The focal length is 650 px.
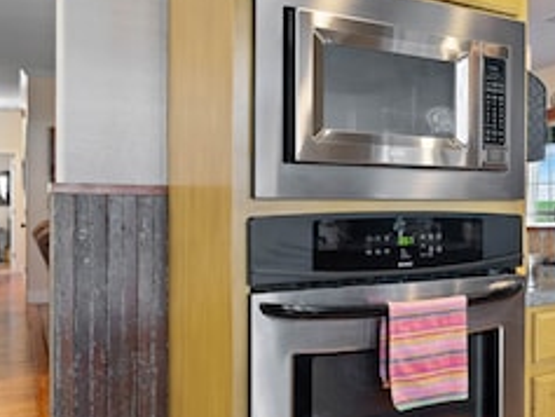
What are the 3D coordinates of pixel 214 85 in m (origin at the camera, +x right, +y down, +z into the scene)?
(-0.13, -0.27, 1.47)

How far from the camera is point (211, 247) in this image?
149 cm

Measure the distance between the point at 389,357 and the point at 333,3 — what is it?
30.5 inches

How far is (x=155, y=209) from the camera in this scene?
6.15ft

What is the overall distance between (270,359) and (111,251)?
671 mm

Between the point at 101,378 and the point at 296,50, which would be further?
the point at 101,378

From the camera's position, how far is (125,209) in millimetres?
1856

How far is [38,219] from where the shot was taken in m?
8.55

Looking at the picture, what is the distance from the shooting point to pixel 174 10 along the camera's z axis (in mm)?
1818

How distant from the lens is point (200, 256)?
1.58 m

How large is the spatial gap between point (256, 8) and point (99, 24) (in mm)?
663

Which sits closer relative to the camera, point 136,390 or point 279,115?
point 279,115

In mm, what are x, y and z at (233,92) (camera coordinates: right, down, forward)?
(-80, -236, 1347)

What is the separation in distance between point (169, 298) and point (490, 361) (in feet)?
2.91

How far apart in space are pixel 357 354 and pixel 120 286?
73 cm

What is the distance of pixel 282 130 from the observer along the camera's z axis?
1.35 m

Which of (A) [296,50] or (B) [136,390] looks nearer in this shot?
(A) [296,50]

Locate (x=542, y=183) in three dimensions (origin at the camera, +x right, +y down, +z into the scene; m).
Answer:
(2.89, -0.27, 6.70)

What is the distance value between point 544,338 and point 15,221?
33.1 ft

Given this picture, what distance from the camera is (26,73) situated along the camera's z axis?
7.83 meters

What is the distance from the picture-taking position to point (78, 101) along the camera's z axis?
1834 mm
